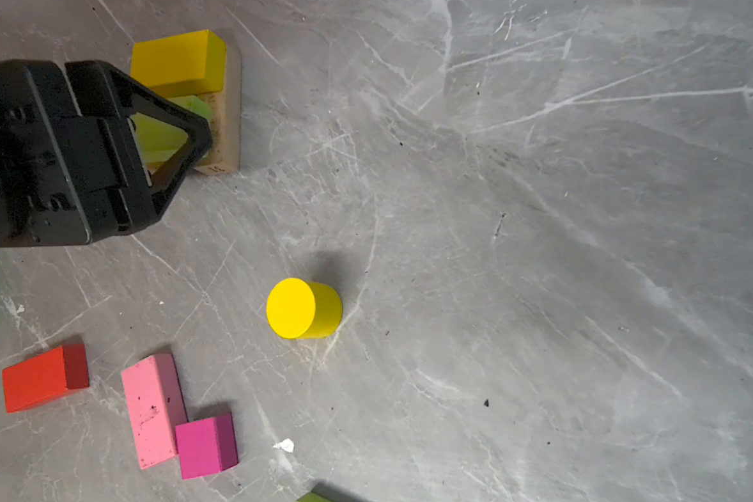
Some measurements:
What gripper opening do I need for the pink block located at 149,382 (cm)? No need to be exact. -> 3 cm.
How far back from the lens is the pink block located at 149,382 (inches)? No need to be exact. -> 11 in.
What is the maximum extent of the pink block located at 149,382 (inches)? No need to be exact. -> 2 in.
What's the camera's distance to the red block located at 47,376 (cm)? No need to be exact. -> 29 cm.
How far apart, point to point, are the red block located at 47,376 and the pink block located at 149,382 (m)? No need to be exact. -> 0.09 m.
